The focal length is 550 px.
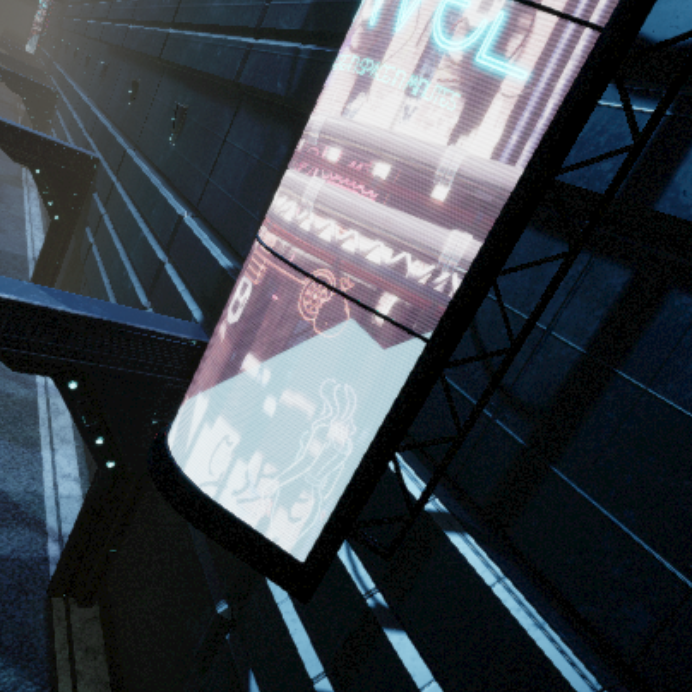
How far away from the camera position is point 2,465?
34.0ft

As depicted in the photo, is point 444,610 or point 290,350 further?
point 290,350

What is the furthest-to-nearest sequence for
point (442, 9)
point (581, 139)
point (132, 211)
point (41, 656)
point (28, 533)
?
point (132, 211) > point (28, 533) > point (41, 656) > point (442, 9) > point (581, 139)

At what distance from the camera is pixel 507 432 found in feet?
13.4

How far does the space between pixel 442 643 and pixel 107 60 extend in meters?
23.7

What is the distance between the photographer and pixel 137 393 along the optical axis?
728 centimetres

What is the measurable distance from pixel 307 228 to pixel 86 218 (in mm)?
13091

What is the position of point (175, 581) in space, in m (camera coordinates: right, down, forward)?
(-2.17, 2.93, 6.95)

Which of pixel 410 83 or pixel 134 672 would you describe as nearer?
pixel 410 83

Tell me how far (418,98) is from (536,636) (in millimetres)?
4457

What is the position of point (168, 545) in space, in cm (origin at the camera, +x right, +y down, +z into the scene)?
(-237, 262, 729)

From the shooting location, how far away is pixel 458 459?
4.35 meters

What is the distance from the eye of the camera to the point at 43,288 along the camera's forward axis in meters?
6.45

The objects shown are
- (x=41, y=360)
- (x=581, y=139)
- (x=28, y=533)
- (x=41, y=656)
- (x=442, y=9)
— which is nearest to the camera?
(x=581, y=139)

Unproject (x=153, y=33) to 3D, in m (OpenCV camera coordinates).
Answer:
(-5.41, -8.77, 14.39)

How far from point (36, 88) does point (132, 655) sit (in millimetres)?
31582

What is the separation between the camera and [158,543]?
26.3 ft

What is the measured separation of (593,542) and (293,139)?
6.00m

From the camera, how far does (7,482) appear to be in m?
10.1

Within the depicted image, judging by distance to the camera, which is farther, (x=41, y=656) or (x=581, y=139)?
(x=41, y=656)

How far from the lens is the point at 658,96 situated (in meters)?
3.46

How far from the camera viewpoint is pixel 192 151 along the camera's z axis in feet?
34.3

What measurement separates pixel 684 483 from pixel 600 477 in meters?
0.45
